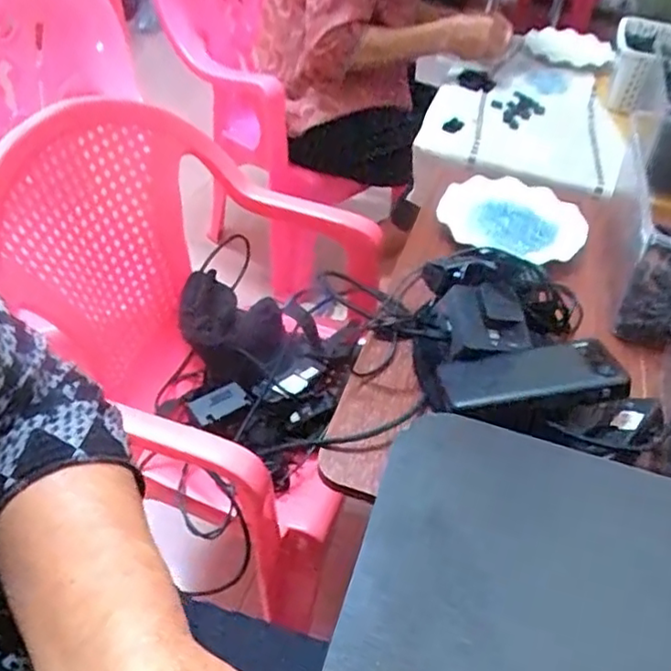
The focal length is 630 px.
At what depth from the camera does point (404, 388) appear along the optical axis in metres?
0.630

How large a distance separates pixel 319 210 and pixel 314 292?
0.514m

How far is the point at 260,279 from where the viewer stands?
5.326ft

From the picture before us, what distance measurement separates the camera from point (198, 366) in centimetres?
92.7

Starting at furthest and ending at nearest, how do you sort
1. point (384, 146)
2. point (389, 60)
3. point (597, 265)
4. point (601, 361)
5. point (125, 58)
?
point (384, 146), point (389, 60), point (125, 58), point (597, 265), point (601, 361)

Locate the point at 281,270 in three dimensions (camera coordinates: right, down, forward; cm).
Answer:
(-12.8, -15.4, 147.1)

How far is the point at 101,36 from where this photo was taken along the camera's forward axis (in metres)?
1.106

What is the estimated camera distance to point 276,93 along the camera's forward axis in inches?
49.26

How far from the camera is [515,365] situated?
58.8cm

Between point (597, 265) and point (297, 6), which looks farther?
point (297, 6)

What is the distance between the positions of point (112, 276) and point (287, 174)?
60.5cm

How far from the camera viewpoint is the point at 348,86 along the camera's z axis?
133.3 centimetres

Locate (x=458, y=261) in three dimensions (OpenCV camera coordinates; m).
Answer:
(0.129, -0.077, 0.659)

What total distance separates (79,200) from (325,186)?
679 mm

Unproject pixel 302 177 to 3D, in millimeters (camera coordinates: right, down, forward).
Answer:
(-72, -340, 1349)

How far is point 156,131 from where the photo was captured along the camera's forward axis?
83.1 centimetres

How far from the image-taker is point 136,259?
0.858 metres

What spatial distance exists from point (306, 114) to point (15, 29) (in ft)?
1.764

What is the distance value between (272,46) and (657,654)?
4.021 feet

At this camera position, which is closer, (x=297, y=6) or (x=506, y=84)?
(x=297, y=6)

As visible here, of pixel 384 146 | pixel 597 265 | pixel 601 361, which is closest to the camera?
pixel 601 361

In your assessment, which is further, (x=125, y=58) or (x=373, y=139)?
(x=373, y=139)

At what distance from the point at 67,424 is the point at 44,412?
1.2 cm
